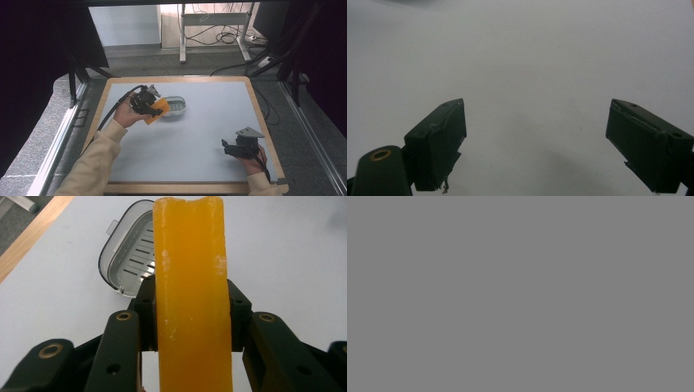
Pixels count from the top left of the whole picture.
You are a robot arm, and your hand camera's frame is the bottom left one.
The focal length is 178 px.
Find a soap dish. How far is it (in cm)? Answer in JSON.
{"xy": [128, 262], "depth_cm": 22.4}
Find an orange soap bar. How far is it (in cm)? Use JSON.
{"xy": [192, 294], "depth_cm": 7.8}
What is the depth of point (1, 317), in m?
0.272
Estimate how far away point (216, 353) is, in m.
0.077
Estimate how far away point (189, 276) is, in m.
0.079
